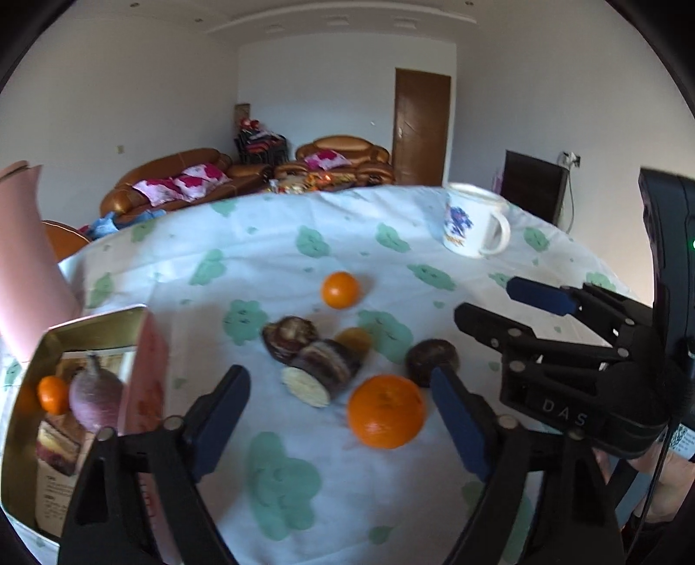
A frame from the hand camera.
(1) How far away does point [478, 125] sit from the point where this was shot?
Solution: Roughly 252.9 cm
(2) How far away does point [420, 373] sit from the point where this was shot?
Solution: Roughly 17.5 cm
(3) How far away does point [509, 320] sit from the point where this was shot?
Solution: Roughly 12.0 cm
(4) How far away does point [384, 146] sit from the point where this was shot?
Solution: Roughly 366.7 cm
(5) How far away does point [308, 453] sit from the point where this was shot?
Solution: Roughly 14.1 cm
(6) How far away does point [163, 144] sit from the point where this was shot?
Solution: Roughly 222.9 cm
